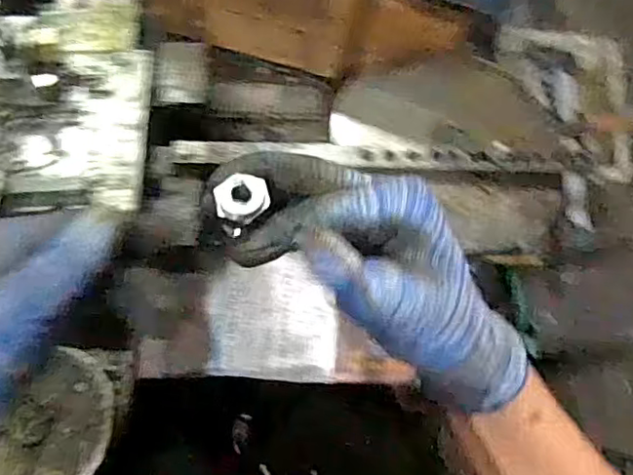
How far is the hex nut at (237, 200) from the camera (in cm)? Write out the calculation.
Edge pixels: (213, 199), (270, 199)
Physical size ≈ 2.4 cm
Size in pixels = 270 - 213 = 57 px
Focal length ≈ 610 px
Depth = focal length × physical size / size in pixels = 610 × 2.4 / 57 = 25.7 cm
